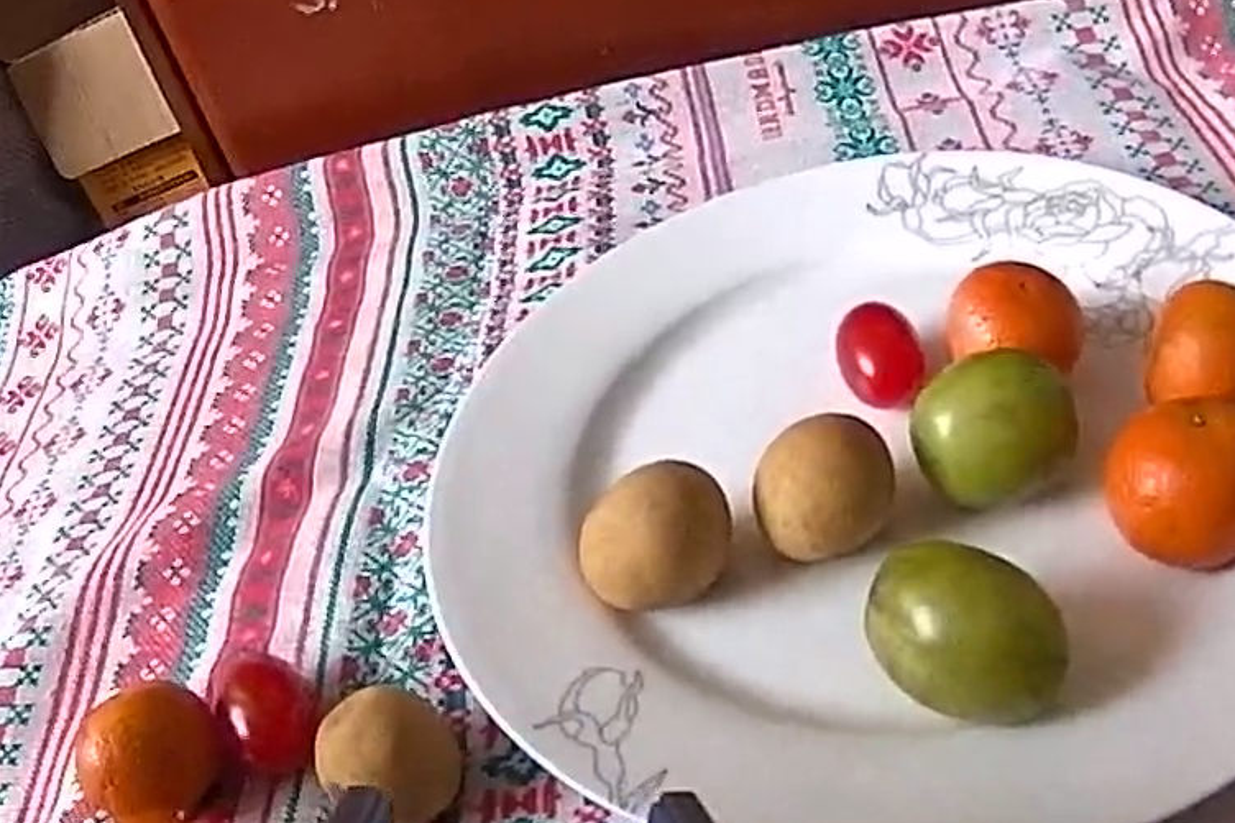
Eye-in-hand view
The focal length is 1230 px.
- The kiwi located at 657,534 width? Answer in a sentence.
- That'd be about 1.2 inches.
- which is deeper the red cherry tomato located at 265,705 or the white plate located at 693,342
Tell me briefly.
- The white plate.
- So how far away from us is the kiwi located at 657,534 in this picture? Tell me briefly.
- Estimated at 8.9 inches.
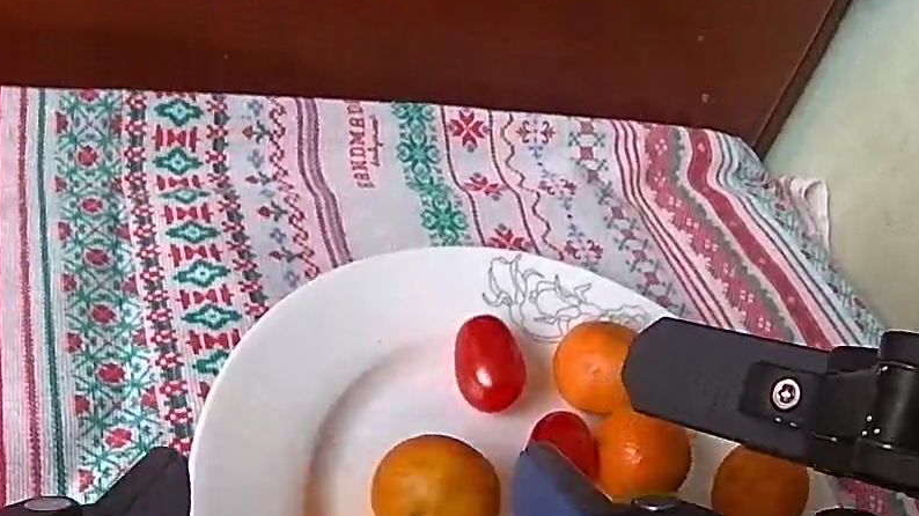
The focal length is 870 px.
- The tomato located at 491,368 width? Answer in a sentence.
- That'd be about 0.8 inches.
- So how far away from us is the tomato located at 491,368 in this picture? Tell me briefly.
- Estimated at 9.7 inches.
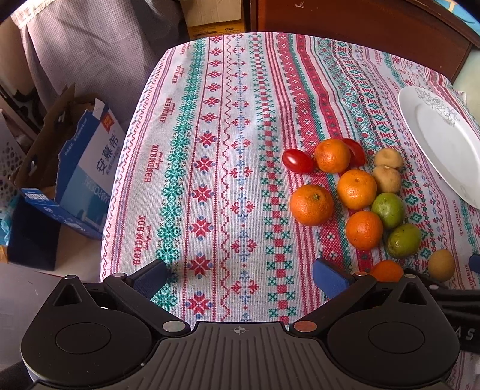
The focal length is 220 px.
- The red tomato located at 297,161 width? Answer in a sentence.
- That'd be about 0.8 inches.
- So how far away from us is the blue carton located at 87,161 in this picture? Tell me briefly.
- Estimated at 13.8 inches.
